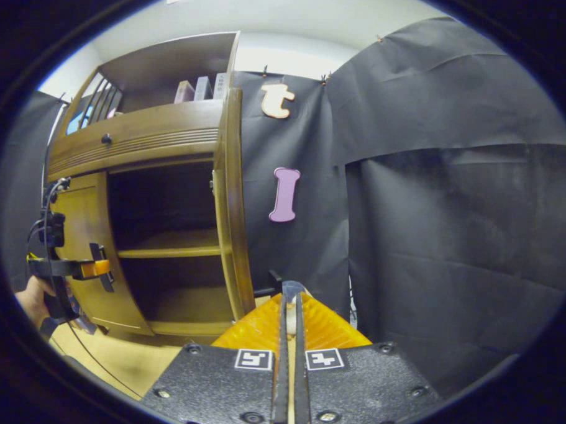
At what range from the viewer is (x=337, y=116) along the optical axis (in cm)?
98.3

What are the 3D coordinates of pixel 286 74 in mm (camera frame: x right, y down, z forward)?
(10, -1073, 1060)

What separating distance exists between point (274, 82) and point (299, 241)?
3.713 ft

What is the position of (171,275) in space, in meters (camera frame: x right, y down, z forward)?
(-0.477, 0.299, 0.712)

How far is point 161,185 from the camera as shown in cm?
61.5

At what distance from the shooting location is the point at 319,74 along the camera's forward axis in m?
1.118

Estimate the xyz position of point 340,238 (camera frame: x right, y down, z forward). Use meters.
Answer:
(0.311, 0.164, 1.044)

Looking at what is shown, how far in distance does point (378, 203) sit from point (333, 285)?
0.627 metres

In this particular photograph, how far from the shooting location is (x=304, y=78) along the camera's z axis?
42.83 inches

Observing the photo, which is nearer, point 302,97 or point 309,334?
point 309,334

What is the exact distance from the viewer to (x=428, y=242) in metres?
0.507

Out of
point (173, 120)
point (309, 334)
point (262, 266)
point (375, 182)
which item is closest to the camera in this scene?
point (309, 334)

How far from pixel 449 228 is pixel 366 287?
57.1 centimetres

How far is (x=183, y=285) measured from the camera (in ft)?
2.378

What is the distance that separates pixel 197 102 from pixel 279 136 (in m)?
0.706

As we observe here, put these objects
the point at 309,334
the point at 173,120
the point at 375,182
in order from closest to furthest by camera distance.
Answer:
the point at 309,334 → the point at 173,120 → the point at 375,182

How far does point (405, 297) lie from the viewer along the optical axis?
55.6cm

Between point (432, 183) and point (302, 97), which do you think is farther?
point (302, 97)

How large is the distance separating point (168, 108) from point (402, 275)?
0.888m

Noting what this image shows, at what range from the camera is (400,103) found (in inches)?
20.91

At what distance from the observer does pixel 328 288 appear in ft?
3.447

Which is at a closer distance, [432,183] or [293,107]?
[432,183]

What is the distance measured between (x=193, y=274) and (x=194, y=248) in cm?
41.6
